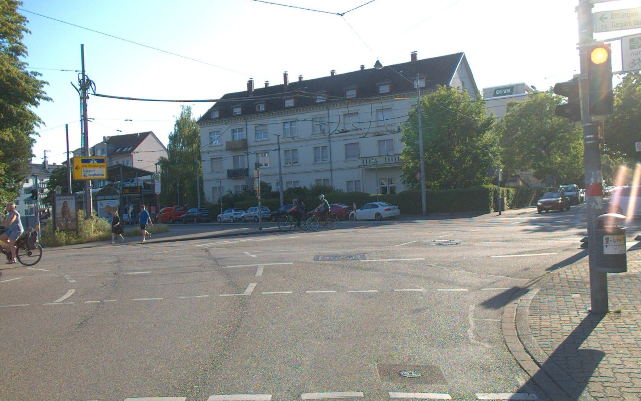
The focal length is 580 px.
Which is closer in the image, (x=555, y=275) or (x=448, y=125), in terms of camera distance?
(x=555, y=275)

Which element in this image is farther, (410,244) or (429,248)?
(410,244)

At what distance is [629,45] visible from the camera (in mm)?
6781

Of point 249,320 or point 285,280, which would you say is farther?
point 285,280

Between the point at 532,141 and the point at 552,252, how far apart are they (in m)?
67.7

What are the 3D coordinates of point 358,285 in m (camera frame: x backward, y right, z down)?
(-9.79, 0.65, 1.37)

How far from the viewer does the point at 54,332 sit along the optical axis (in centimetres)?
724

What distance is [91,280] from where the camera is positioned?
12229mm

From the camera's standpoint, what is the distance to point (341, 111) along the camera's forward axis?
233 feet

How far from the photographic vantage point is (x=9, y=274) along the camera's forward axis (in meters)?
14.1

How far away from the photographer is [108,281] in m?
11.8

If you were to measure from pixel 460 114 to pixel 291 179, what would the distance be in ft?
96.5

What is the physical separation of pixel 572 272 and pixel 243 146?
6955cm

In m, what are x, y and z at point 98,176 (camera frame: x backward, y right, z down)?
(-32.58, -12.51, -1.30)

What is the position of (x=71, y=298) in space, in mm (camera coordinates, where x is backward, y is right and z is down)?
(-9719, -4167, 1574)

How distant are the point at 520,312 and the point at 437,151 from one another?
41.4m

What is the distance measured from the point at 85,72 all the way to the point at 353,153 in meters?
41.6

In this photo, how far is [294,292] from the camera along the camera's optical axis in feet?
30.5

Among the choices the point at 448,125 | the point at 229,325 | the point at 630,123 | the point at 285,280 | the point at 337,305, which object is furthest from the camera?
the point at 448,125

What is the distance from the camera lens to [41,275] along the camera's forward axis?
13.7 meters

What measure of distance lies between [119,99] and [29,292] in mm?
23392

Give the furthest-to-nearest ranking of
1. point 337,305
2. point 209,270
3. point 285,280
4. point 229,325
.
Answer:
point 209,270 > point 285,280 > point 337,305 > point 229,325

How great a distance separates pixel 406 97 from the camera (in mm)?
66674
